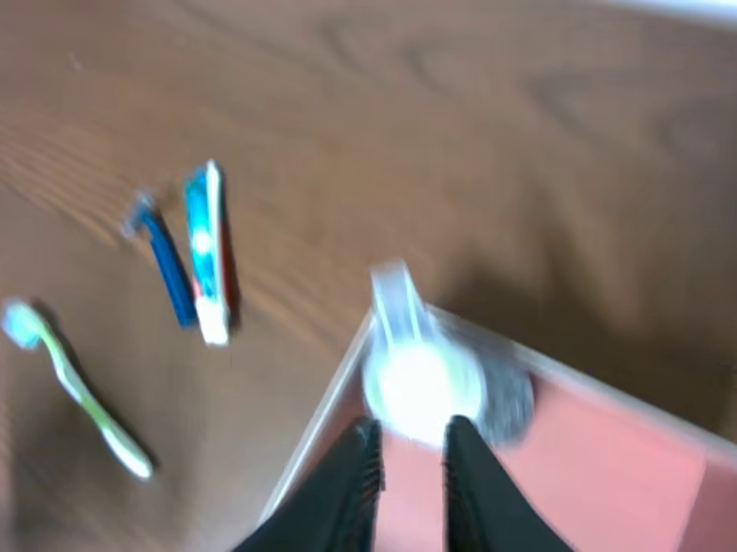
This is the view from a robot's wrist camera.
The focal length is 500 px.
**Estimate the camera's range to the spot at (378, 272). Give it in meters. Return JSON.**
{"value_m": 0.360}

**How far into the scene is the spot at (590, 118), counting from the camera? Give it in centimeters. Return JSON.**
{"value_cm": 35.0}

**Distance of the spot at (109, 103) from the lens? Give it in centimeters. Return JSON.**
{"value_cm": 48.6}

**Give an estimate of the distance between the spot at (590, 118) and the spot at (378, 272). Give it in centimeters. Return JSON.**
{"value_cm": 19.1}

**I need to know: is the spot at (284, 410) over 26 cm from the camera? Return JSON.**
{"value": true}

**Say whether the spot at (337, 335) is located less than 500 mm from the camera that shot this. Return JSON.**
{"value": true}

